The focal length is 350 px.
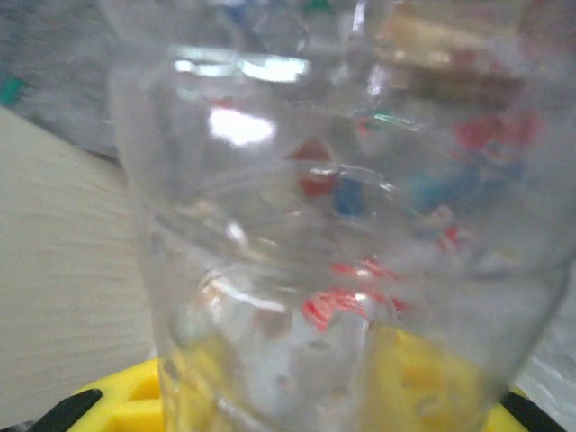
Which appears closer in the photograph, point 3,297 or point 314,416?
point 314,416

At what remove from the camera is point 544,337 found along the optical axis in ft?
0.760

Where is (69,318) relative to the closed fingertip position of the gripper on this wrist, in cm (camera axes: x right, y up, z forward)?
(-14.2, -3.0, 12.9)

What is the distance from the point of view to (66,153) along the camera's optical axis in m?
0.242

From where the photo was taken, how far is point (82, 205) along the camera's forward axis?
0.238 metres

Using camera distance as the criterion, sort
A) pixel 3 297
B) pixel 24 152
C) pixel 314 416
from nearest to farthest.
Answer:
1. pixel 314 416
2. pixel 3 297
3. pixel 24 152

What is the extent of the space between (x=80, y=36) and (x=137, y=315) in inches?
20.93

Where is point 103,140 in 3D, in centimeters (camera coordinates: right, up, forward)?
(-25.3, 10.3, 47.8)

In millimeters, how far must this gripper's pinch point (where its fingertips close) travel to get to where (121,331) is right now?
219

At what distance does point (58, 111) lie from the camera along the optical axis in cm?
54.6

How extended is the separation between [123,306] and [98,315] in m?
0.021

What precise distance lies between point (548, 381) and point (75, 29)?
769mm

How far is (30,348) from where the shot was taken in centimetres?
20.4

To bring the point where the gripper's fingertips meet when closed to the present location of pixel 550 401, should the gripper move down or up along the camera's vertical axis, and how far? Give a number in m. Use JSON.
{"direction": "down", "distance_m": 0.083}

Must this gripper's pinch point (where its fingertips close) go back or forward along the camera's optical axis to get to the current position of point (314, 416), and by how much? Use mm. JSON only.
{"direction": "back", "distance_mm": 39}

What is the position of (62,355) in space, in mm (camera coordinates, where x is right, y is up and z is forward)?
(-148, -91, 227)

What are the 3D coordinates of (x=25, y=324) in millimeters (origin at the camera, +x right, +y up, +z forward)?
(-150, -61, 197)

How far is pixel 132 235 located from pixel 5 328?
0.345 ft

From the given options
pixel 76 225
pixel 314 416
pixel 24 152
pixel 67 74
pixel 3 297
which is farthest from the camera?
pixel 67 74

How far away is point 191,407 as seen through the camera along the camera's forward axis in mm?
58

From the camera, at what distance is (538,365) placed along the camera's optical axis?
22.8cm

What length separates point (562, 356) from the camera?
0.225 meters

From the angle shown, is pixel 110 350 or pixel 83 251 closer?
pixel 83 251

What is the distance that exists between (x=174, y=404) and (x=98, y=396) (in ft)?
0.056

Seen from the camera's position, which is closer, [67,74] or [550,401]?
[550,401]

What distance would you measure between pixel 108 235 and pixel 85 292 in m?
0.042

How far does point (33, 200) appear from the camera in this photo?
0.204 m
